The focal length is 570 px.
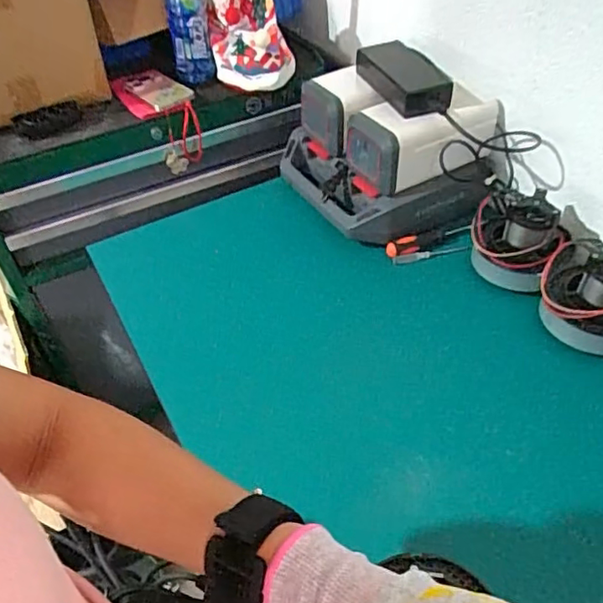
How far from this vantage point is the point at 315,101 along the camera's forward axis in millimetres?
921

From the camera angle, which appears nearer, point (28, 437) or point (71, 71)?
point (28, 437)

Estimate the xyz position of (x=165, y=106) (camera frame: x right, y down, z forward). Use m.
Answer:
(-0.229, -0.324, 0.963)

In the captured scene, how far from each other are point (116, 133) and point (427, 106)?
49.2 cm

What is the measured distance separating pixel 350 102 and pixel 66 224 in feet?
1.730

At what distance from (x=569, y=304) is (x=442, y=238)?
0.688 feet

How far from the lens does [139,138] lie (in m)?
0.945

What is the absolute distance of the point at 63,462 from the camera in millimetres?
301

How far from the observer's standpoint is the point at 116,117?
945 millimetres

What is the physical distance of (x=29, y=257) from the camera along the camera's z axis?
100.6 centimetres

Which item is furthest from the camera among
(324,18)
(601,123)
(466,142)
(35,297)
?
(324,18)

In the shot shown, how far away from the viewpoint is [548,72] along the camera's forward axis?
2.689 feet

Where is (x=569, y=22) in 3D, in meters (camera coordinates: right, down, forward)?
(0.336, -0.352, 0.780)

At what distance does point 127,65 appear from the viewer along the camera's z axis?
1038 millimetres

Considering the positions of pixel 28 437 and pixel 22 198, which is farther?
pixel 22 198

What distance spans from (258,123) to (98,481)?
843 millimetres

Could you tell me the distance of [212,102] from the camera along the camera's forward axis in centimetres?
101.5

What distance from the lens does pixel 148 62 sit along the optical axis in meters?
1.019

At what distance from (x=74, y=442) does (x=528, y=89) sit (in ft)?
2.626

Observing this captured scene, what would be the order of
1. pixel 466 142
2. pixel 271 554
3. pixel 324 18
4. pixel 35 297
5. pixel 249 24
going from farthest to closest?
pixel 324 18 → pixel 35 297 → pixel 249 24 → pixel 466 142 → pixel 271 554

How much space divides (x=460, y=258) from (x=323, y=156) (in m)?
0.281

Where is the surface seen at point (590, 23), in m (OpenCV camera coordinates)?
(0.350, -0.339, 0.754)

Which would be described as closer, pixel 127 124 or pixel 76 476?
pixel 76 476
